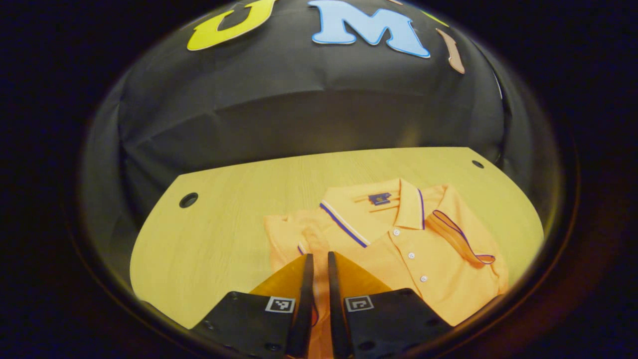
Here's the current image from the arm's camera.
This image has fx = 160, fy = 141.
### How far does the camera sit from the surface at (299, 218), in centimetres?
23.6 cm from the camera.

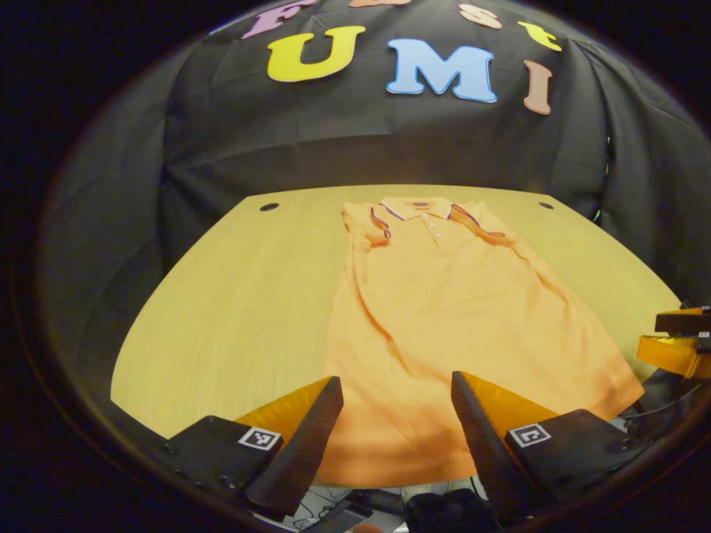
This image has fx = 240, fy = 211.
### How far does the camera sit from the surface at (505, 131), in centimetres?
57.3 cm from the camera.

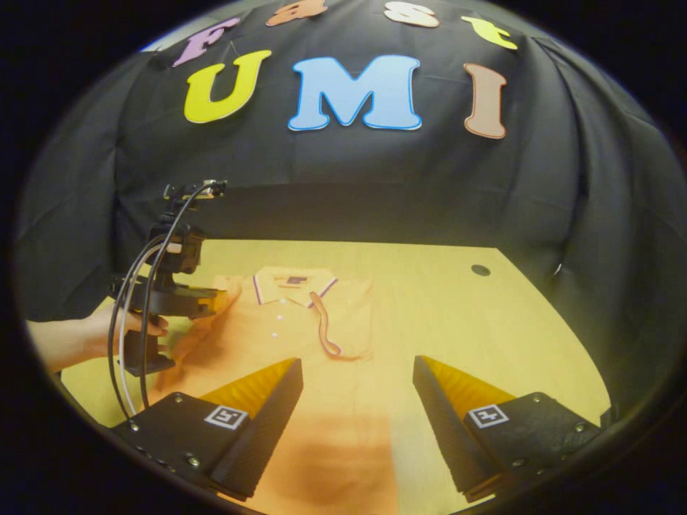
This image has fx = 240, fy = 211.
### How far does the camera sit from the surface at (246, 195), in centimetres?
60.6 cm from the camera.

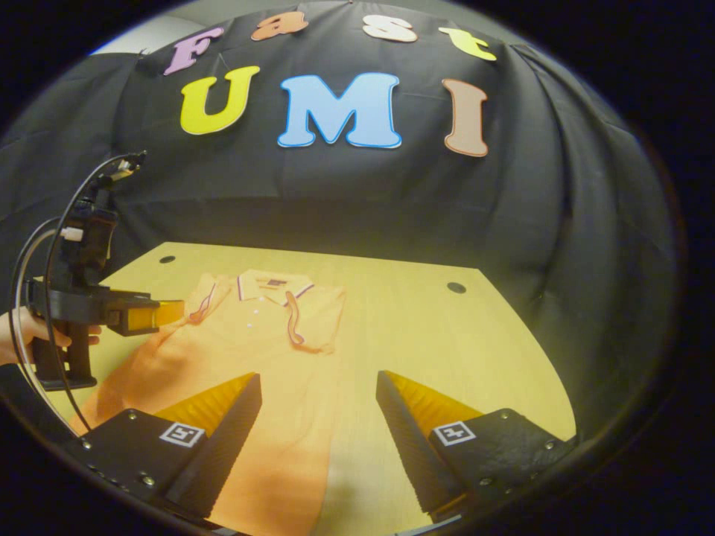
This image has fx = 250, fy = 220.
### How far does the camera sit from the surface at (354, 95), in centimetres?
50.7 cm from the camera.

